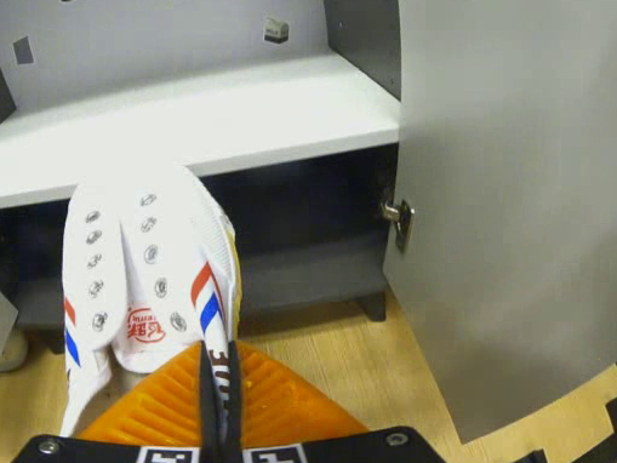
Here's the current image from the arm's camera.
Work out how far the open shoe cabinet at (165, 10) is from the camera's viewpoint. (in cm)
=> 42.7 centimetres
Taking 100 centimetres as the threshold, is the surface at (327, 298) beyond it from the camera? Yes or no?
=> no
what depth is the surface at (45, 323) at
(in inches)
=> 15.4 inches
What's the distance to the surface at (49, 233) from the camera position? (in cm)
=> 50.4 centimetres
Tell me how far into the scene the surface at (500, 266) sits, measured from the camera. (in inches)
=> 9.5 inches
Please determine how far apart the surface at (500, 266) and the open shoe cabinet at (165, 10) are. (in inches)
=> 20.8 inches
